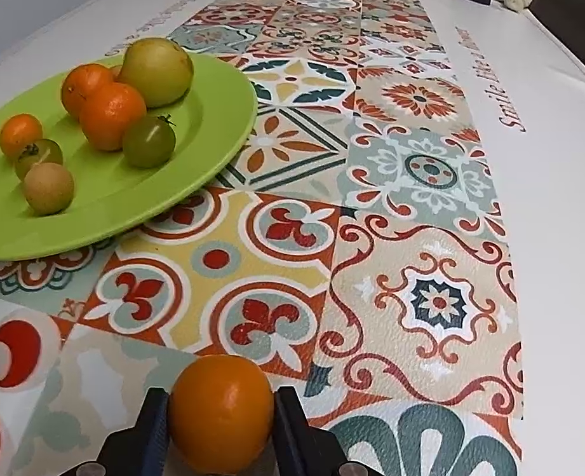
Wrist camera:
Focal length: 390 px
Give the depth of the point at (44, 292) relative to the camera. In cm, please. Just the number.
15.2
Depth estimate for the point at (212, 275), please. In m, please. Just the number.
0.162
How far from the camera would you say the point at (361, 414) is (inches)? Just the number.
5.0
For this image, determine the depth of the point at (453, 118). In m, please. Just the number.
0.263
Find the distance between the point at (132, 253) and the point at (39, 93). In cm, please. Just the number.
20.0
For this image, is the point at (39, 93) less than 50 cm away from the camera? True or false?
True
